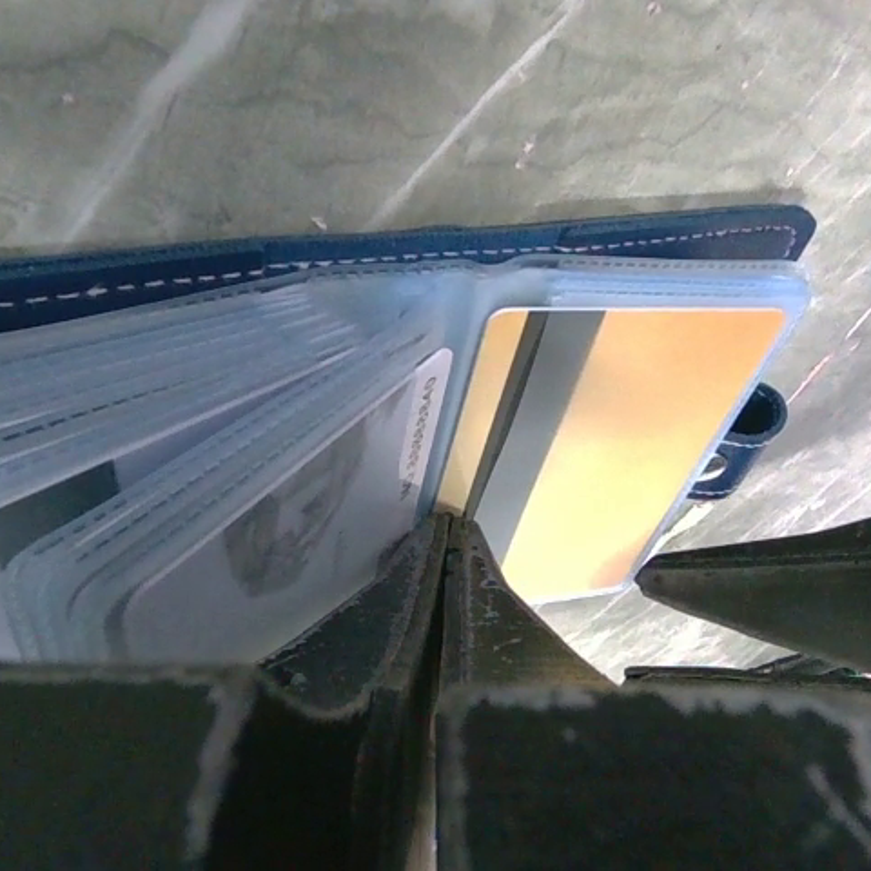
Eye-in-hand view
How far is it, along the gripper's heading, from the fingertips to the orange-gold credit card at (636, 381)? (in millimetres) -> About 13 millimetres.
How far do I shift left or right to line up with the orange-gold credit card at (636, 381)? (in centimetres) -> It comes to 3.2 centimetres to the right.
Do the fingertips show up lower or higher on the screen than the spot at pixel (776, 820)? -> In the photo, the fingertips appear higher than the spot at pixel (776, 820).
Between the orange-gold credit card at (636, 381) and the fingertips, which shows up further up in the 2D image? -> In the 2D image, the orange-gold credit card at (636, 381) appears further up.
